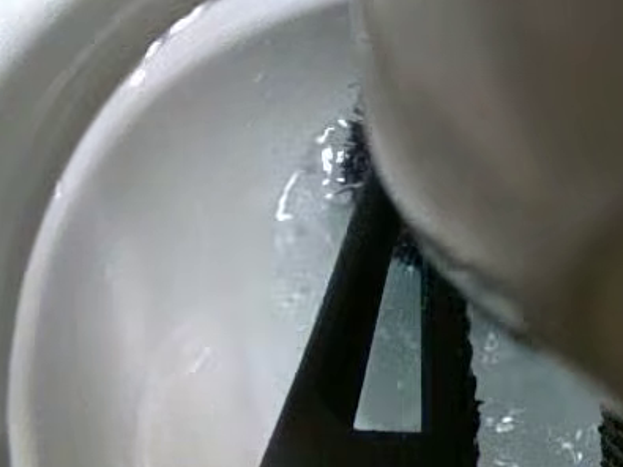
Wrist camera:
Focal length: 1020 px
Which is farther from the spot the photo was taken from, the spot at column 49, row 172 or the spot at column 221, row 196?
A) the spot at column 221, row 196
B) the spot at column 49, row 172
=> A) the spot at column 221, row 196
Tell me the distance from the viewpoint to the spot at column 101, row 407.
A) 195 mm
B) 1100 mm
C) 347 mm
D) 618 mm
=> C) 347 mm
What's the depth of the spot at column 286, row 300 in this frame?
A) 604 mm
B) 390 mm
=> B) 390 mm
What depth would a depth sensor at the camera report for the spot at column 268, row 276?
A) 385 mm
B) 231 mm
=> A) 385 mm
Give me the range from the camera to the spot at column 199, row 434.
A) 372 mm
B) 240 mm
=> A) 372 mm
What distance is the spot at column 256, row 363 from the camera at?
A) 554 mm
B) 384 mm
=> B) 384 mm
